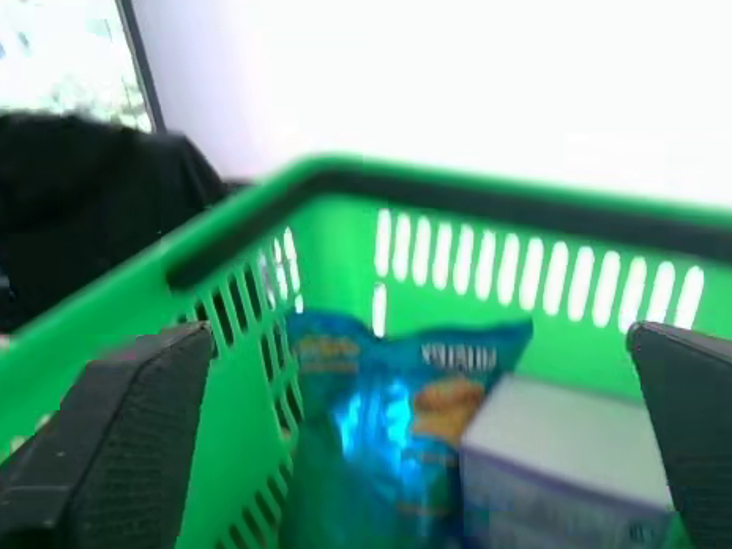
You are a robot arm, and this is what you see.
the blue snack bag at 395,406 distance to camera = 12.5 in
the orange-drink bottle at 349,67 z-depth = orange-drink bottle not found
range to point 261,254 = 13.0 in
